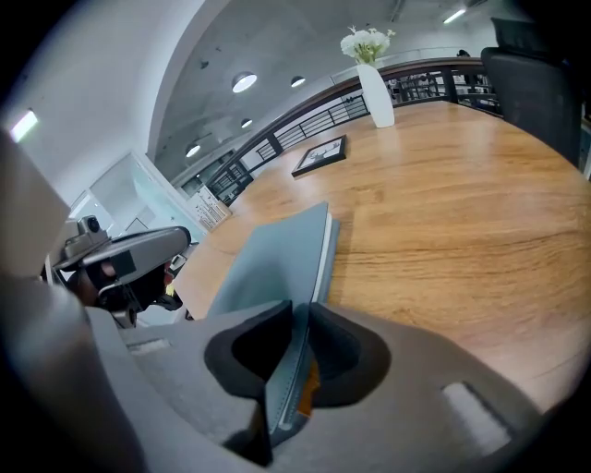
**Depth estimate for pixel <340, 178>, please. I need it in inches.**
Roughly 9.6in from the viewpoint.

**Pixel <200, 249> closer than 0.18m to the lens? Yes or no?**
No.

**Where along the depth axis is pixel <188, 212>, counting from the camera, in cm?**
Looks like 205.3cm.

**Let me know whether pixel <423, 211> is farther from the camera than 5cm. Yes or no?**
Yes.

